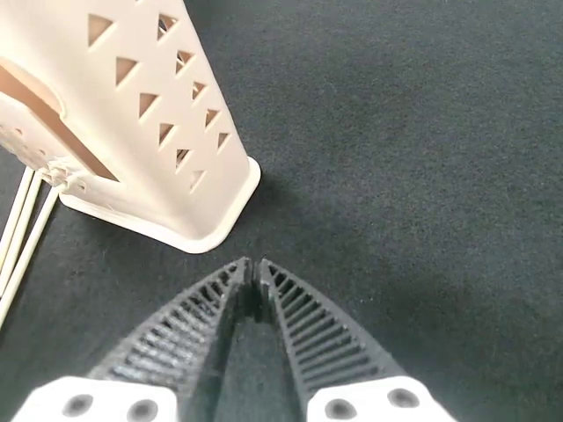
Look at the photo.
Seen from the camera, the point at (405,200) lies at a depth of 7.6 in.
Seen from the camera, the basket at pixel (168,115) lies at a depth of 6.6 in.
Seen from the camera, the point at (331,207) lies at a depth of 8.0 in.
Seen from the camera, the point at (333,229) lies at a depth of 7.7 in.
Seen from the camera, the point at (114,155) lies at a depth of 6.3 in.
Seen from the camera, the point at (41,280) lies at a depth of 9.2 in.
